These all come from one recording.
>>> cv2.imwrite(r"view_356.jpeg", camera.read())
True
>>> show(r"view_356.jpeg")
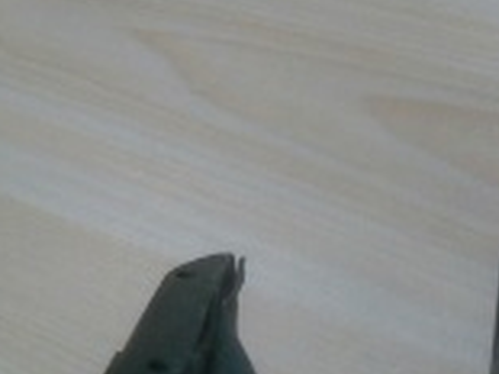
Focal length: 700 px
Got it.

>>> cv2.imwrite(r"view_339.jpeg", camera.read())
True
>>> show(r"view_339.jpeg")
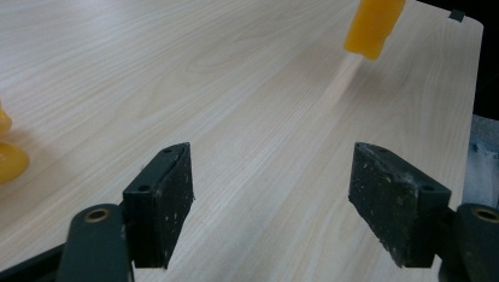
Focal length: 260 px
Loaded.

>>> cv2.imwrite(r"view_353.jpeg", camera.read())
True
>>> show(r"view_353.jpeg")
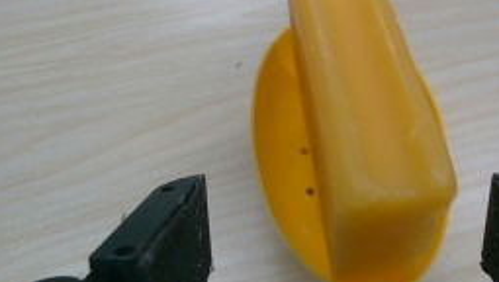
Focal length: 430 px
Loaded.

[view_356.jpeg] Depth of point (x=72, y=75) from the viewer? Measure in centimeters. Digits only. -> 24.2
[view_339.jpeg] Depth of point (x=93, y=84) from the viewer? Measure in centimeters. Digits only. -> 23.4
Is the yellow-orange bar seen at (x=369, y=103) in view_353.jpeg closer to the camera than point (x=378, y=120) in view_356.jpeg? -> Yes
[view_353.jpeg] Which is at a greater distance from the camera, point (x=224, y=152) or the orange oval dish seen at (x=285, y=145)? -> point (x=224, y=152)
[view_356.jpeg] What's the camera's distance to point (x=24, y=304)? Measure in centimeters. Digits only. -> 19.7
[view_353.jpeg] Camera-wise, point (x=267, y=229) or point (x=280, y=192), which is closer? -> point (x=280, y=192)
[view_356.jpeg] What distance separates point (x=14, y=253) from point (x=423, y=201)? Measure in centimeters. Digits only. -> 11.8
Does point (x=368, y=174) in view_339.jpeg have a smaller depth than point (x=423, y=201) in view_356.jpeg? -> Yes
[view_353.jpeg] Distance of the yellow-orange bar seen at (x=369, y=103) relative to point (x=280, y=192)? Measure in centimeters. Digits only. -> 6.8
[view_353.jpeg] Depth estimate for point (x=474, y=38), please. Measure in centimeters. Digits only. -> 24.6
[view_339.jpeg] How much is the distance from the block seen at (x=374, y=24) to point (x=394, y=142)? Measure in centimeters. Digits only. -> 10.2
